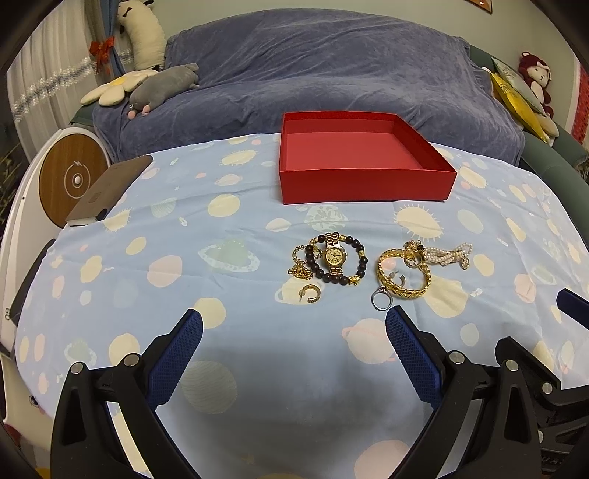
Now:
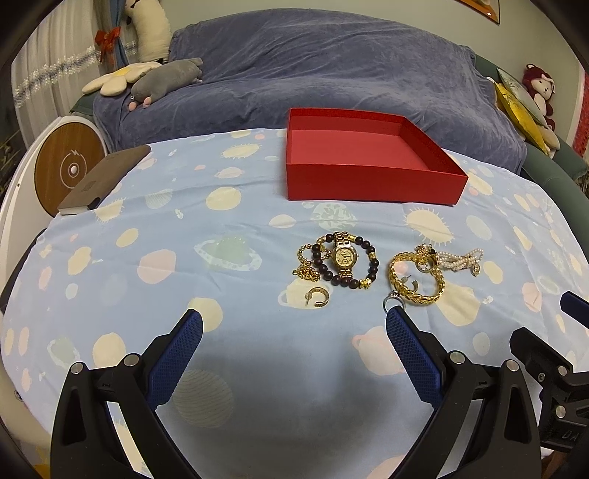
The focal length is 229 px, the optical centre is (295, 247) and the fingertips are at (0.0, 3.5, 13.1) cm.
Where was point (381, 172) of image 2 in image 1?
[369, 174]
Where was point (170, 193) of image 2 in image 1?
[174, 202]
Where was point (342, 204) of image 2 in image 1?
[334, 205]
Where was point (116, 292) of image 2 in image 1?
[128, 296]
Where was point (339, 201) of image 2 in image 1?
[332, 203]
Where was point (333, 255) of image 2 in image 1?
[324, 254]
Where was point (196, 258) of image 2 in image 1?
[200, 262]
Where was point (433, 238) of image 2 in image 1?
[421, 234]
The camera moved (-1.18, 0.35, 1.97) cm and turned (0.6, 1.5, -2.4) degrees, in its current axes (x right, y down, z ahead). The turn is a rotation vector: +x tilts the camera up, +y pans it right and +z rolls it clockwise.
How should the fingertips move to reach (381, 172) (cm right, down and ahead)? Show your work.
Same point in image 1: (369, 174)
Lens distortion: too large to triangulate
Estimated depth: about 23.2 cm
Right of the camera: about 9.5 cm
Down from the camera: about -8.4 cm
From the fingertips = (right, down, depth) - fingertips = (9.5, -8.4, 23.2) - (0.0, 3.5, 13.1) = (9.5, -11.9, 10.1) cm
Between the fingers? no
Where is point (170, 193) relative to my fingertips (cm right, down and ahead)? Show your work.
Same point in image 1: (174, 202)
Lens distortion: too large to triangulate
Estimated depth: about 28.1 cm
Right of the camera: about -17.7 cm
Down from the camera: about -7.7 cm
From the fingertips = (right, down, depth) - fingertips = (-17.7, -7.7, 28.1) - (0.0, 3.5, 13.1) = (-17.7, -11.2, 15.0) cm
Between the fingers? no
